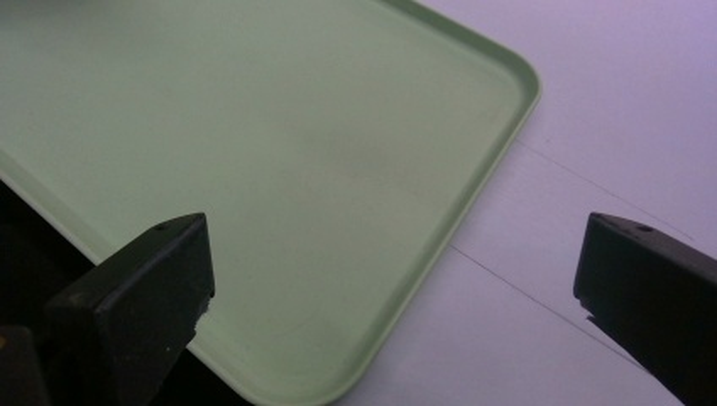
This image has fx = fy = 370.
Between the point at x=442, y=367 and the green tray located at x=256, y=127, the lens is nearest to the point at x=442, y=367.
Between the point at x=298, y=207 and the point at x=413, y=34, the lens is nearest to the point at x=298, y=207.
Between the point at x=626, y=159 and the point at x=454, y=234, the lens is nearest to the point at x=454, y=234.
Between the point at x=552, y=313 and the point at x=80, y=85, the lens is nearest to the point at x=552, y=313.
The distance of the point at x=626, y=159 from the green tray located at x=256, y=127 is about 24 centimeters.
